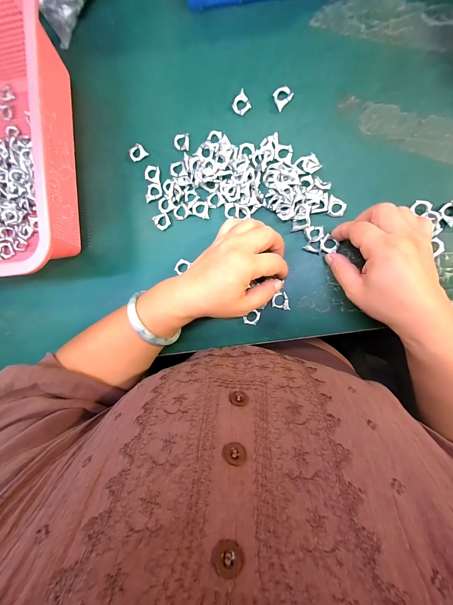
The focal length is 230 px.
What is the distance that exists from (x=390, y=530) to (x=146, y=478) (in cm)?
13.4

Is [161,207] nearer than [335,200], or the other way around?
[335,200]

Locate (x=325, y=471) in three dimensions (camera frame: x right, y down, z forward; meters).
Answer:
(0.060, 0.102, 0.137)

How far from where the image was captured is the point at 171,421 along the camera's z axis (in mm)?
158

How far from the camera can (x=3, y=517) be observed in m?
0.124

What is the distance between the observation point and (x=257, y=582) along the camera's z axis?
108 mm

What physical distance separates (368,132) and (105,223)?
1.095ft

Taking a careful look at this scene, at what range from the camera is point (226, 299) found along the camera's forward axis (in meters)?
0.220

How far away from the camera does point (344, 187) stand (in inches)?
9.99

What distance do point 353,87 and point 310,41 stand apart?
7.3 cm

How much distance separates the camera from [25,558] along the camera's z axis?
0.356ft

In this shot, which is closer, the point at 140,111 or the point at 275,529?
the point at 275,529

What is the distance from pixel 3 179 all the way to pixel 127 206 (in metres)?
0.183

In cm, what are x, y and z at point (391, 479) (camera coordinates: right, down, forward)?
(9.6, 10.3, 13.1)

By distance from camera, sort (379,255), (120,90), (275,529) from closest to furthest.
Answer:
(275,529) < (379,255) < (120,90)

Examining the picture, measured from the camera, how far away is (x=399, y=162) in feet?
0.808

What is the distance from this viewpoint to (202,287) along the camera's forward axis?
0.220 m

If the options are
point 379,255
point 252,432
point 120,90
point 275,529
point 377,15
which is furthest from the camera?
point 120,90

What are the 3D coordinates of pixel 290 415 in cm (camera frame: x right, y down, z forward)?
(4.6, 8.2, 16.4)

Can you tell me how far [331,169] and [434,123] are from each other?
0.109 metres

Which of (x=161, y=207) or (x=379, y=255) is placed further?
(x=161, y=207)

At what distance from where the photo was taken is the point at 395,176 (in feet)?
0.809

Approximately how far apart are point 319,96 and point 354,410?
1.065 feet
